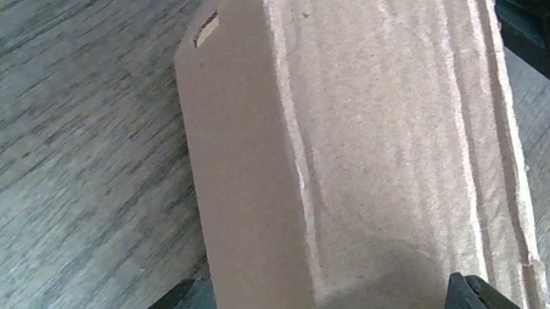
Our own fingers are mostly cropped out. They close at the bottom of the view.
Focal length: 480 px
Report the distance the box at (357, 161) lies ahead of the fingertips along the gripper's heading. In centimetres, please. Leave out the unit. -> 1.6
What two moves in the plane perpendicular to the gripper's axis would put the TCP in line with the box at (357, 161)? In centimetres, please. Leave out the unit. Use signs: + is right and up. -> (0.5, 2.4)
